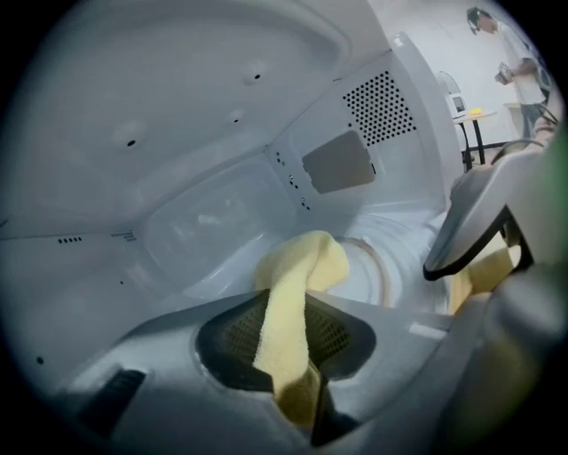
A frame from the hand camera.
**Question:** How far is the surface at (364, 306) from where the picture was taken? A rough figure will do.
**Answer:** 69 mm.

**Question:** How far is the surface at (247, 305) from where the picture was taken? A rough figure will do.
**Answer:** 82 mm.

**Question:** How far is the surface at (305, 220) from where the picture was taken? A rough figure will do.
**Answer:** 278 mm.

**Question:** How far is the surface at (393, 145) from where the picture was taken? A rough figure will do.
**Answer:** 106 mm.

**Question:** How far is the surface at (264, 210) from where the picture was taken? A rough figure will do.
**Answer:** 266 mm.

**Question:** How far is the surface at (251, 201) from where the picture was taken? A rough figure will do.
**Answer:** 251 mm.

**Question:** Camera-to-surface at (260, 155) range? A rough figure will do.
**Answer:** 252 mm.

